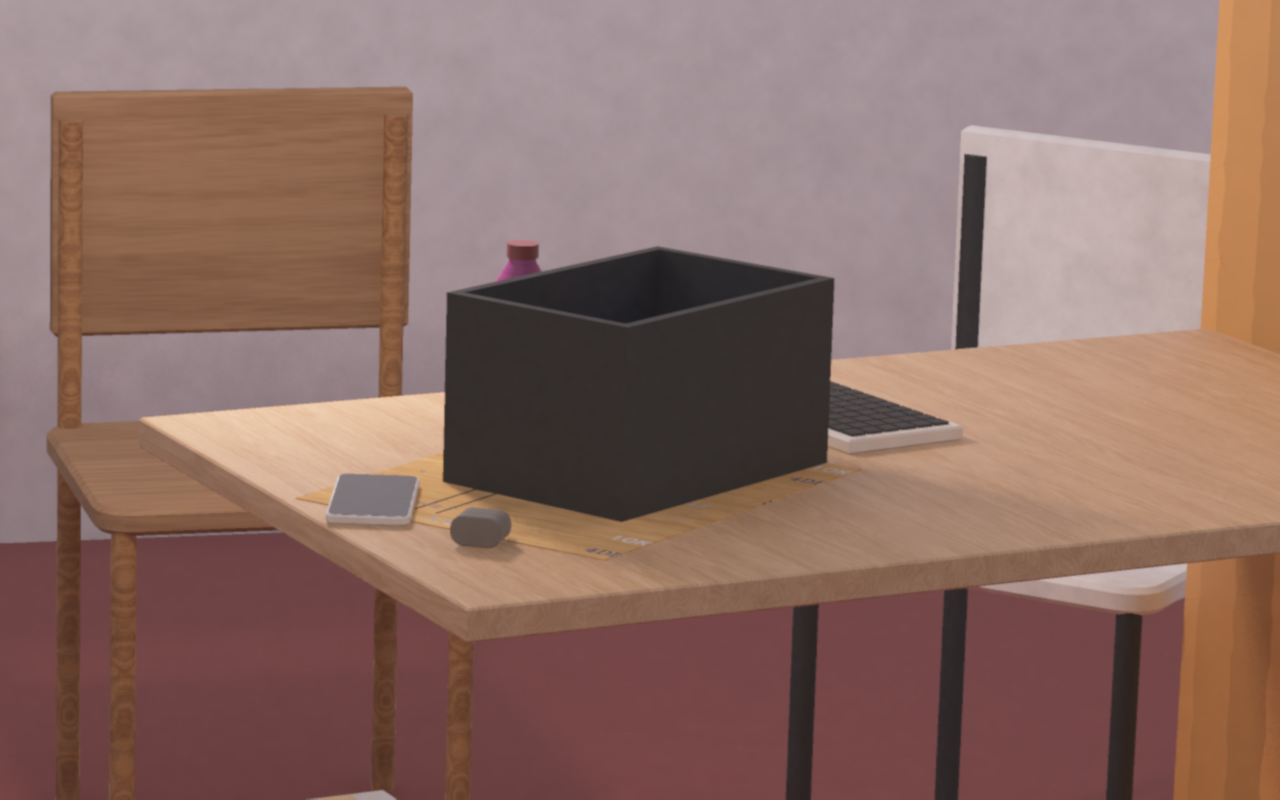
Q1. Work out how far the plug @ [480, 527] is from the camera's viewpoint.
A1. The range from the camera to the plug @ [480, 527] is 4.03 m.

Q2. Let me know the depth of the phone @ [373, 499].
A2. Looking through the camera, the phone @ [373, 499] is about 4.15 m away.

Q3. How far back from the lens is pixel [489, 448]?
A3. Pixel [489, 448] sits 4.21 m from the camera.

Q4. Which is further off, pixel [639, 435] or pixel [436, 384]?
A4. Of the pair pixel [639, 435] and pixel [436, 384], the one farther out is pixel [436, 384].

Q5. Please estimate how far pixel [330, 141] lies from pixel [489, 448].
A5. distance from pixel [330, 141] to pixel [489, 448] is roughly 1.47 m

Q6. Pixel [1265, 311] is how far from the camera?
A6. The camera sees pixel [1265, 311] at a depth of 4.90 m.

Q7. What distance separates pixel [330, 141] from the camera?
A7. From the viewpoint of this photo, pixel [330, 141] is 5.62 m away.

